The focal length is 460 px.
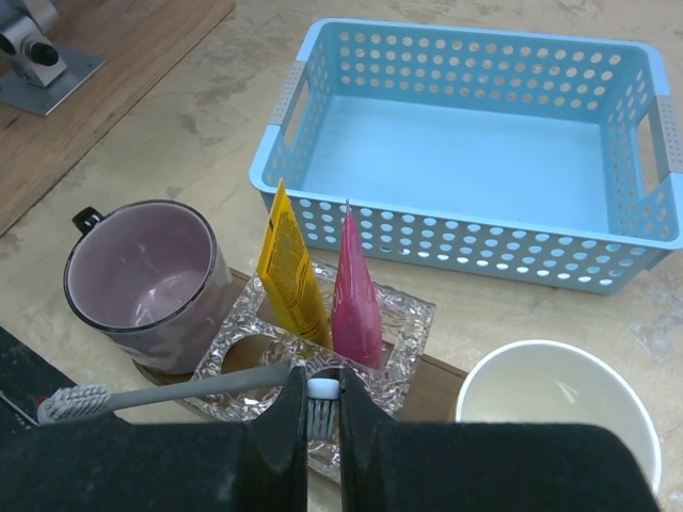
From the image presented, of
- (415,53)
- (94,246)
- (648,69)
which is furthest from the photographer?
(415,53)

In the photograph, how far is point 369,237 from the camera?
0.355 metres

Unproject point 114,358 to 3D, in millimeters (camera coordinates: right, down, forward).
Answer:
(-177, 80, 355)

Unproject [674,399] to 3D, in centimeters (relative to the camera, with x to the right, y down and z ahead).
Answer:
(22.9, 9.9, 31.8)

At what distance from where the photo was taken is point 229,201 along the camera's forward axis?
1.412 feet

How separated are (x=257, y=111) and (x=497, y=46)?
244mm

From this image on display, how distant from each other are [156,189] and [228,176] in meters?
0.071

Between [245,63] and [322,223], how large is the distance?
28.8 cm

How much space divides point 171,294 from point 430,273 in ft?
0.666

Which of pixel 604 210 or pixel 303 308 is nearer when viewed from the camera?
pixel 303 308

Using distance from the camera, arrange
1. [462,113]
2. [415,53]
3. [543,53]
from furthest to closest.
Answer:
1. [462,113]
2. [415,53]
3. [543,53]

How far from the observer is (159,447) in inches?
1.38

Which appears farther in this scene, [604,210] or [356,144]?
[356,144]

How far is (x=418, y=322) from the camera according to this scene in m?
0.242

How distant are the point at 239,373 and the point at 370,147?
0.953 feet

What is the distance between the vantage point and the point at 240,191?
436 mm

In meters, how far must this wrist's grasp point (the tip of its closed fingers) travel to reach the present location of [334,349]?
0.089

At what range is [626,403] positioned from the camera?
198 mm

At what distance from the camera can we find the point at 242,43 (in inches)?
22.03

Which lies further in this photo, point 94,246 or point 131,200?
point 131,200

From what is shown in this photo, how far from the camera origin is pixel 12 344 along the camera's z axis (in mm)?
372

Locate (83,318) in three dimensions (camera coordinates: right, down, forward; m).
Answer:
(-0.138, 0.033, 0.243)

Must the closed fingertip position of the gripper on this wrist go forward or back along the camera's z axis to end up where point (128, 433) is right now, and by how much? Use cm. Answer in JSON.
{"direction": "back", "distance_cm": 11.1}

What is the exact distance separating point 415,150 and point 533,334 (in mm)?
201

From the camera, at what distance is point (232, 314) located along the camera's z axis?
250 mm

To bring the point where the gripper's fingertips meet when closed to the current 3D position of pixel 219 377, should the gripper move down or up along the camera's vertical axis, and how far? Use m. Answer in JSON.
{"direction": "down", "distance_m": 0.021}

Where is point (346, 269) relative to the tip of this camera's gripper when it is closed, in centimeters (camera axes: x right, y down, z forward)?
(0.7, -3.2, 4.1)
